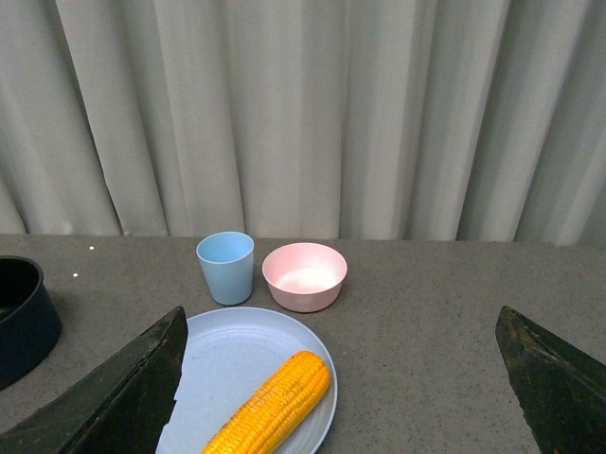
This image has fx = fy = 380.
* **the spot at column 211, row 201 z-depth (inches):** 25.5
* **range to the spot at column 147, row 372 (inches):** 3.1
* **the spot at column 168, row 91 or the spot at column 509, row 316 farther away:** spot at column 168, row 91
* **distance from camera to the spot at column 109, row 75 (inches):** 20.9
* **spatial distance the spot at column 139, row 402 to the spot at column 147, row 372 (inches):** 0.2
